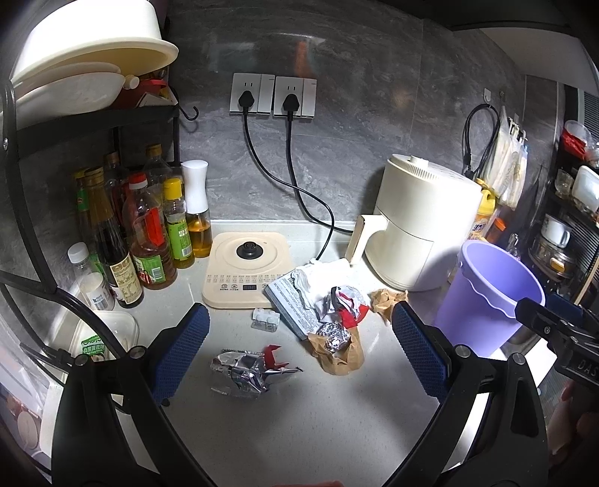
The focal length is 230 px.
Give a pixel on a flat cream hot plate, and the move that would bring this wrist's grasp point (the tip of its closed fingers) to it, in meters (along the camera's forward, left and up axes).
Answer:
(247, 270), offset (0.300, 0.097, -0.021)

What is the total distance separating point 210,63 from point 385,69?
38.6cm

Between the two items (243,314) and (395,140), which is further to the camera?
(395,140)

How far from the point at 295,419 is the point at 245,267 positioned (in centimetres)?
29.0

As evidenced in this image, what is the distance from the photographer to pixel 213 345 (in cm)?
30.7

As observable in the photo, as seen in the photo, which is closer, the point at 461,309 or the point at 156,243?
the point at 461,309

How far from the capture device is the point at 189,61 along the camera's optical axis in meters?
0.325

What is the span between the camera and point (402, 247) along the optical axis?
16.27 inches

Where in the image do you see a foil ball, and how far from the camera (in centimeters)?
[333,335], 30.8 centimeters

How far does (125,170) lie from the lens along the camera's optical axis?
335 mm

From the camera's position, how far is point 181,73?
1.099 ft

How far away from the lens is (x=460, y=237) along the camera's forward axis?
1.270 ft

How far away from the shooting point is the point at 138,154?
1.295ft

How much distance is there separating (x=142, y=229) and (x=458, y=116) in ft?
2.663

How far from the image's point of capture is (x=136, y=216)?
309 millimetres

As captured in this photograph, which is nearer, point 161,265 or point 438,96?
point 161,265

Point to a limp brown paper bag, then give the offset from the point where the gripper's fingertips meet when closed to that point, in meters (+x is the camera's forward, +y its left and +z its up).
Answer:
(341, 354), offset (0.162, -0.060, -0.125)

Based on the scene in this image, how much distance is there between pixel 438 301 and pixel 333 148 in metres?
0.419

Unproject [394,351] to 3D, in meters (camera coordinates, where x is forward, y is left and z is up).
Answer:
(0.326, -0.157, -0.183)

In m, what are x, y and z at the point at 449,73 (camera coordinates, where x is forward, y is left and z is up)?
(0.400, -0.413, 0.457)

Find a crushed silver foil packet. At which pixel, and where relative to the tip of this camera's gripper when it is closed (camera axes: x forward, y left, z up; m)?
[243,371], offset (0.111, 0.066, -0.123)
